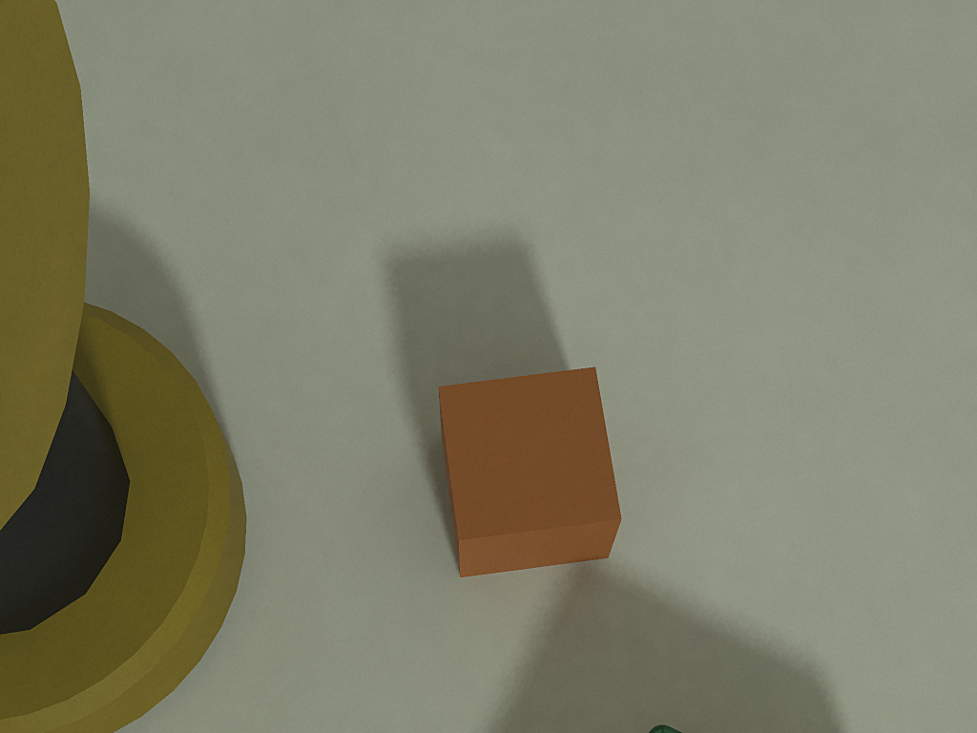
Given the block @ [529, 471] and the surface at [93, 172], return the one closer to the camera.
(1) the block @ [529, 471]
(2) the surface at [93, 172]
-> (1) the block @ [529, 471]
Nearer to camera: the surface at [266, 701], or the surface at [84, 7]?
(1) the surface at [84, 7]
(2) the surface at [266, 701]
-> (2) the surface at [266, 701]
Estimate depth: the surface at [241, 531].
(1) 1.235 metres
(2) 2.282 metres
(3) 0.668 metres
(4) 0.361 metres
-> (4) 0.361 metres
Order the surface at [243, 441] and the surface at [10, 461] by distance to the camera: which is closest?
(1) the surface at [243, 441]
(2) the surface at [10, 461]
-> (2) the surface at [10, 461]
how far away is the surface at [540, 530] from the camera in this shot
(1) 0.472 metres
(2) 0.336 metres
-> (2) 0.336 metres
